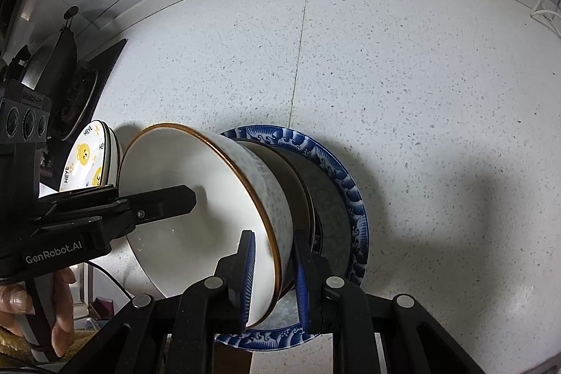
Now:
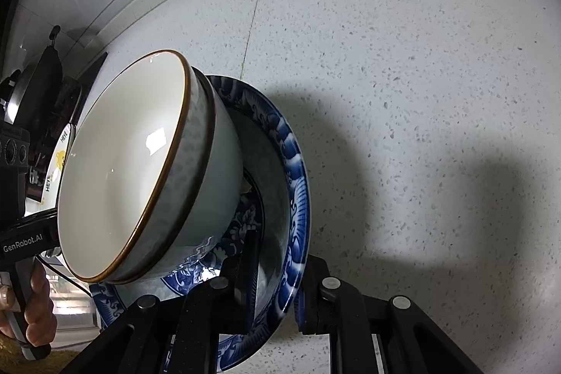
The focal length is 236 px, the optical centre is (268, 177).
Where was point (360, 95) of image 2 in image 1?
[390, 156]
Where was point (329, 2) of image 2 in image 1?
[372, 54]
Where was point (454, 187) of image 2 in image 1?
[443, 233]
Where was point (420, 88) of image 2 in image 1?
[434, 157]
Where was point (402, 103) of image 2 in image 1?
[419, 168]
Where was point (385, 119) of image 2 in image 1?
[405, 179]
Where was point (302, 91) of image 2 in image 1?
[346, 143]
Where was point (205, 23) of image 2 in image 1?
[248, 41]
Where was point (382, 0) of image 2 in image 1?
[417, 61]
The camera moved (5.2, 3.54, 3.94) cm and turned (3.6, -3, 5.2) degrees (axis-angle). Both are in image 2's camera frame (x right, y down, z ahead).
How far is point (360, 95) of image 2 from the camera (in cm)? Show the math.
In image 1: (390, 156)
Lens distortion: too large to triangulate
Depth ≈ 13.4 cm
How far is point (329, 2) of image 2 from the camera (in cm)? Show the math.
In image 1: (372, 54)
Lens distortion: too large to triangulate
Depth ≈ 16.8 cm
